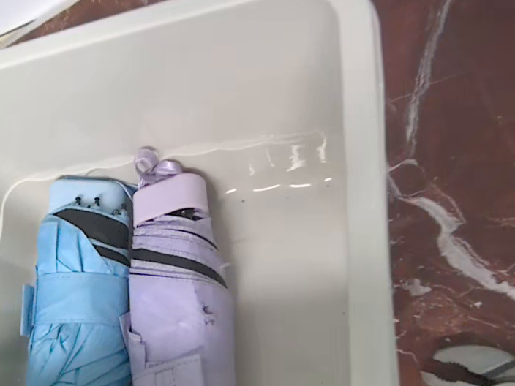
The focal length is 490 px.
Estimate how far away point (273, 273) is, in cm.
31.4
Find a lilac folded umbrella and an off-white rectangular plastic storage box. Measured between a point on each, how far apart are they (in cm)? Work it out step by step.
Lilac folded umbrella: pixel (180, 329), depth ≈ 28.3 cm
Off-white rectangular plastic storage box: pixel (118, 31), depth ≈ 22.8 cm
Gap in the image plane ≈ 13.9 cm
Depth gap = 28.3 - 22.8 = 5.5 cm
Total distance = √(gap in the image plane² + depth gap²) = √(13.9² + 5.5²) = 14.9 cm
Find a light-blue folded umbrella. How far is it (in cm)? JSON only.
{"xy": [77, 336], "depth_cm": 30.4}
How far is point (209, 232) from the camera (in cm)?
31.3
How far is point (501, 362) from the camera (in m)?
0.25
